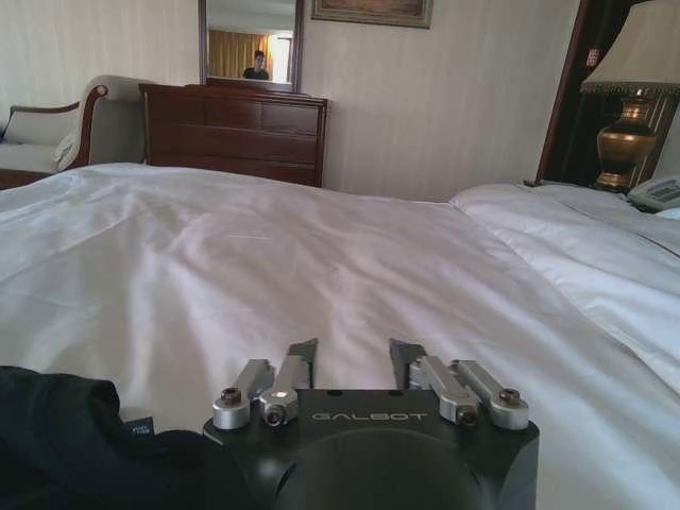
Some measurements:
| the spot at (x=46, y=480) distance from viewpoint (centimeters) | 22.5 |
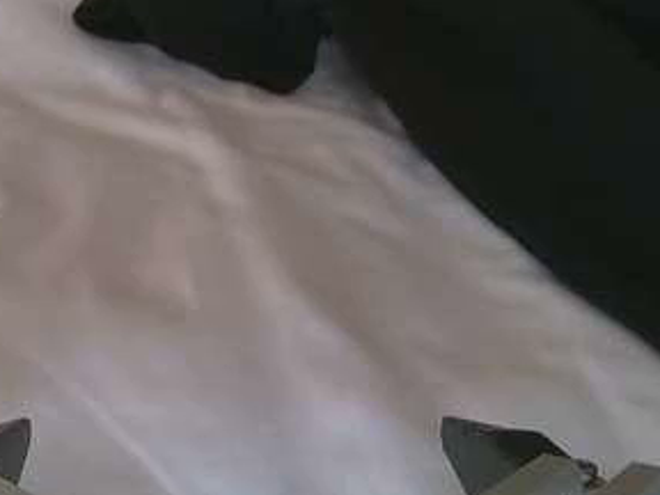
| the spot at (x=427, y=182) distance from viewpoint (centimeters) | 35.9 |
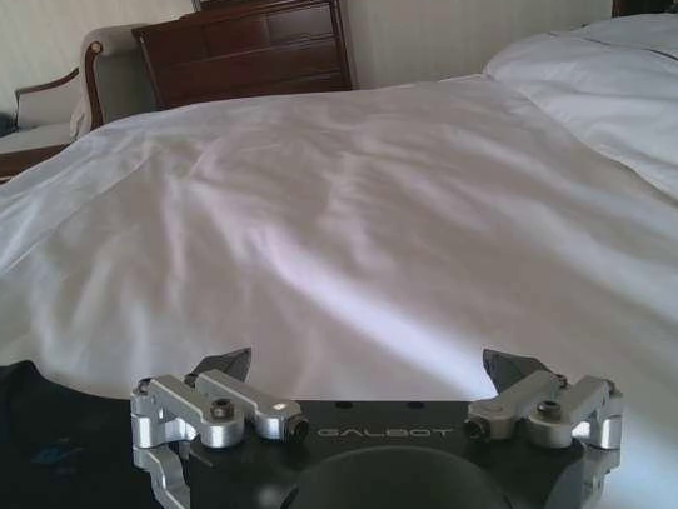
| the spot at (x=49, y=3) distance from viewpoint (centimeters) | 309.9 |
